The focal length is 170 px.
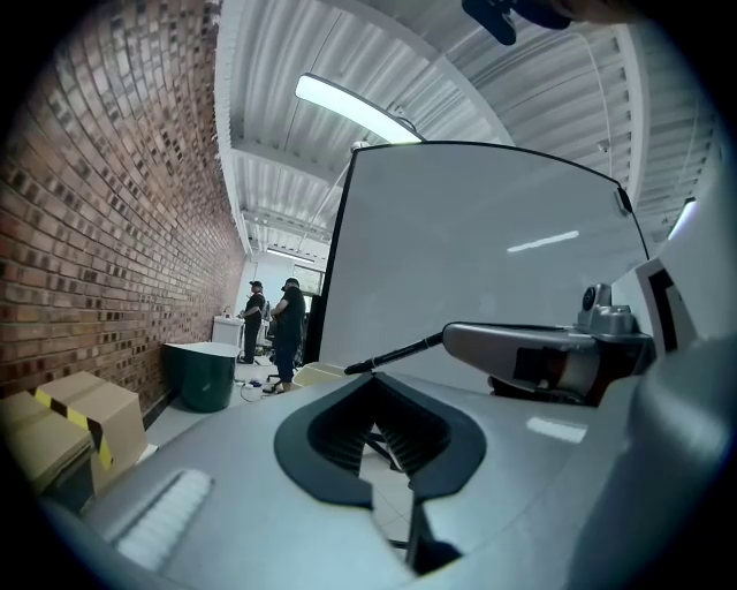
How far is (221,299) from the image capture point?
266.1cm

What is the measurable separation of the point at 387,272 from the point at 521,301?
1.066 ft

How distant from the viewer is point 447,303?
1.202ft

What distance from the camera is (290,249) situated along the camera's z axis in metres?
4.146

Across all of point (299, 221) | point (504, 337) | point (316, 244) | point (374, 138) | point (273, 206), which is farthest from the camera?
point (316, 244)

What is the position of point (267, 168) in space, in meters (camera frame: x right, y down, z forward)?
(-1.488, -1.816, 2.014)

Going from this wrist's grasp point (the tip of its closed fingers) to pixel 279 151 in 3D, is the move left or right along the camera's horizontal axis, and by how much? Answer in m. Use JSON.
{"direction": "left", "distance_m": 1.119}

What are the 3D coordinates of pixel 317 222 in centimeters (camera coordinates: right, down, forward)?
(-106.8, -143.0, 334.9)

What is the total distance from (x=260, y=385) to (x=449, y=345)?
281.1 centimetres

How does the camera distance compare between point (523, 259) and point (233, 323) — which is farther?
point (233, 323)

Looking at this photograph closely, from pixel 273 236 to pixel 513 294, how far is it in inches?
175.10

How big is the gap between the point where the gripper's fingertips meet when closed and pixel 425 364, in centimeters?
28.4

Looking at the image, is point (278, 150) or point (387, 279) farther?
point (278, 150)

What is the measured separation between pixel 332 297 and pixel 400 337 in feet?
0.643

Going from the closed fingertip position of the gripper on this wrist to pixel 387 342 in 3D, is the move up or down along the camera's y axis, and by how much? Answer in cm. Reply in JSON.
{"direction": "down", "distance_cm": 6.1}

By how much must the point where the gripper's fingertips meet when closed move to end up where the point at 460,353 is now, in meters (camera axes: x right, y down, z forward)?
(0.058, -0.009, 0.004)

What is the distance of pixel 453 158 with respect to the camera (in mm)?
444

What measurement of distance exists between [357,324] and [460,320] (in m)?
0.234

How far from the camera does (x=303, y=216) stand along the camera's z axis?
3.196 m

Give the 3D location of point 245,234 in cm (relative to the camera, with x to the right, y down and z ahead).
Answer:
(-264.1, -124.2, 316.2)

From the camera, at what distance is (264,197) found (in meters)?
2.628

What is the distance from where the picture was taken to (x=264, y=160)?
1604mm

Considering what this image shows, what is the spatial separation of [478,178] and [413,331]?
482 mm

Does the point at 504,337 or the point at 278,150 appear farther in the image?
the point at 278,150

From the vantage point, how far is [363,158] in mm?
536

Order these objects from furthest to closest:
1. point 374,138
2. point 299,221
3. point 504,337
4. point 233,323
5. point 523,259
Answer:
point 299,221 > point 233,323 > point 374,138 > point 523,259 > point 504,337

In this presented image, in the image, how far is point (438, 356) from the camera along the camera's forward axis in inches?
13.64
